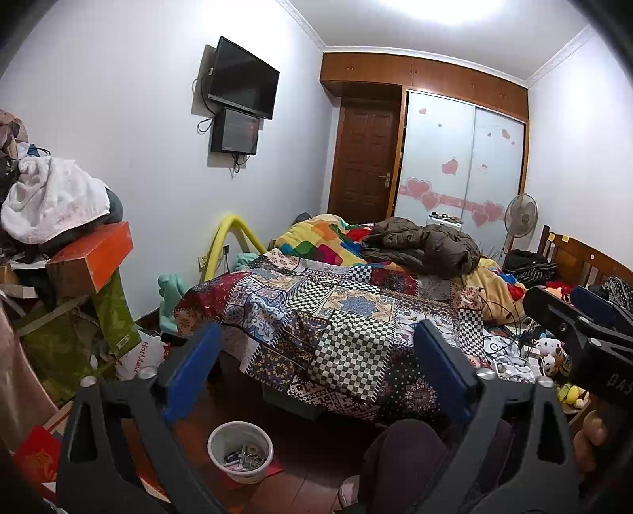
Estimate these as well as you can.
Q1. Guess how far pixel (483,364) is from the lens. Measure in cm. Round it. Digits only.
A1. 60

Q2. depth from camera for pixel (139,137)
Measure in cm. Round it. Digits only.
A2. 82

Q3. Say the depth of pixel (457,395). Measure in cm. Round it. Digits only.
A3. 8

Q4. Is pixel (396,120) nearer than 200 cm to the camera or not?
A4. No.

